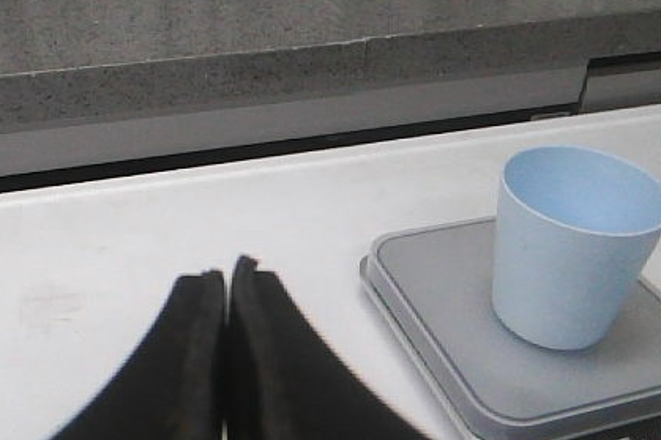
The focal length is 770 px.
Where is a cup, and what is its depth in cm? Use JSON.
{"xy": [556, 275], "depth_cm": 36.1}
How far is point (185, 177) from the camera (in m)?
0.591
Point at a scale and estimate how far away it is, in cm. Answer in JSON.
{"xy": [611, 431], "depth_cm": 36.8}
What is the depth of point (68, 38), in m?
0.583
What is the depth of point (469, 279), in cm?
43.5
